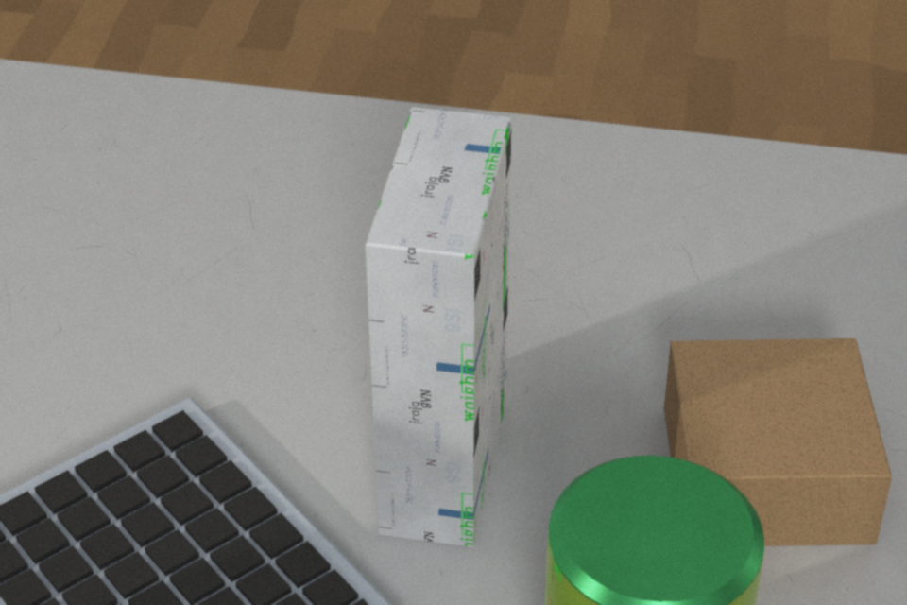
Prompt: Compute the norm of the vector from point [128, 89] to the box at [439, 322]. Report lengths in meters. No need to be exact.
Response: About 0.39 meters

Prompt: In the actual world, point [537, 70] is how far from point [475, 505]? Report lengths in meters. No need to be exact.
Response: About 1.51 meters

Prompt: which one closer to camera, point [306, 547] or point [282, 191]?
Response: Point [306, 547]

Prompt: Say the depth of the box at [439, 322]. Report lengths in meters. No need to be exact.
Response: About 0.68 meters

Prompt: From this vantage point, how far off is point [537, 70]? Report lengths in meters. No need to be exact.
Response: About 2.21 meters

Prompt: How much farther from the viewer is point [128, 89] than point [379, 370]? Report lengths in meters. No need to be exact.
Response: About 0.31 meters

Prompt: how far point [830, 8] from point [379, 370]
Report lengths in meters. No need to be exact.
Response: About 1.73 meters

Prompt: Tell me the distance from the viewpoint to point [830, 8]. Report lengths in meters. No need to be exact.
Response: About 2.31 meters

